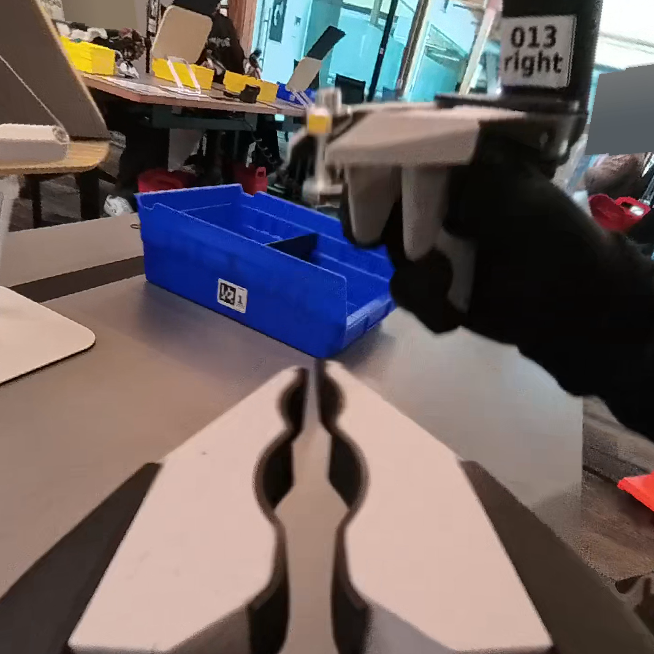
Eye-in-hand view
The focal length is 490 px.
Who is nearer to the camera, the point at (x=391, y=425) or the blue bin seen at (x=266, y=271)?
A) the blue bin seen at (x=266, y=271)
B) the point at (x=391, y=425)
B
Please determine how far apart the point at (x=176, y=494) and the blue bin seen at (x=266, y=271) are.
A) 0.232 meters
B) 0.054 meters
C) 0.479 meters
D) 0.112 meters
C
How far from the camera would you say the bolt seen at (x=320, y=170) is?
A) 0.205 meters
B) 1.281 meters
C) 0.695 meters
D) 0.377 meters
A
